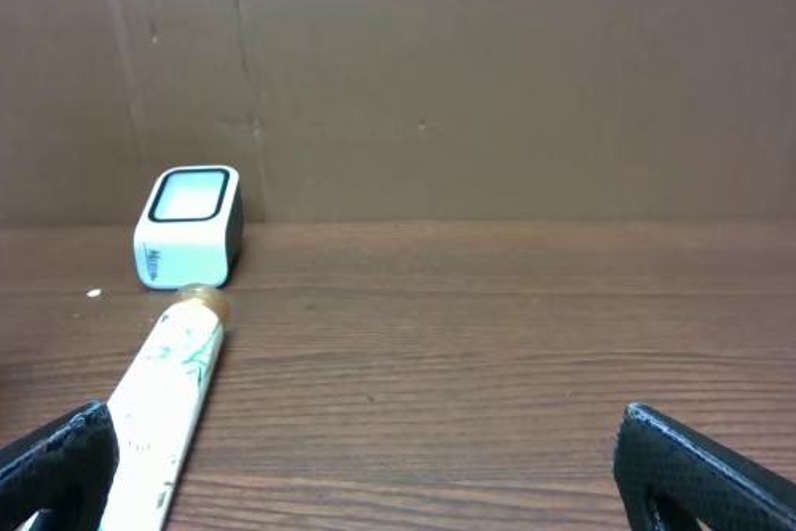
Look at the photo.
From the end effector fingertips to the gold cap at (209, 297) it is 350 millimeters.
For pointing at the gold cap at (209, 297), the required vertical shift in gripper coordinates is down.
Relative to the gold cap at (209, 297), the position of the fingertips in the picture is lower.
